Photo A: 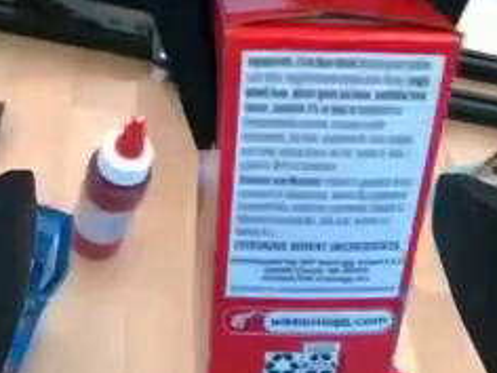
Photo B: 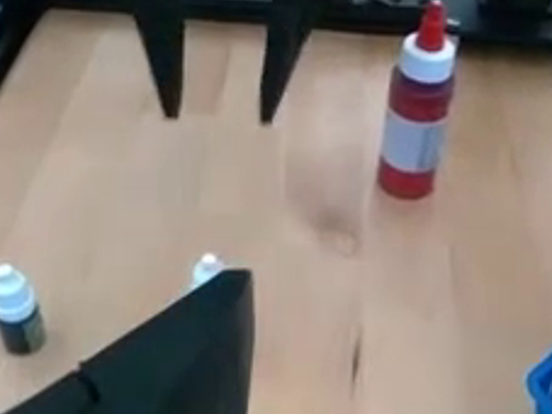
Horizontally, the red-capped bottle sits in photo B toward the right.
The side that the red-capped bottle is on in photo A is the left.
